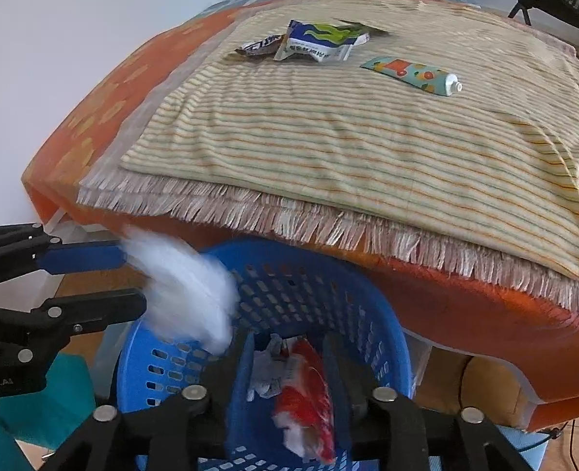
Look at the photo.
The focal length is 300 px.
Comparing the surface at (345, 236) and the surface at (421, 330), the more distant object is the surface at (421, 330).
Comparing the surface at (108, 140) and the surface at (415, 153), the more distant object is the surface at (108, 140).
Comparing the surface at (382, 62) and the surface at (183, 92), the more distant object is the surface at (183, 92).
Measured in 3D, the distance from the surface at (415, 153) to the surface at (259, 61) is 0.245 m.
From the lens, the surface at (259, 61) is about 0.333 m away.
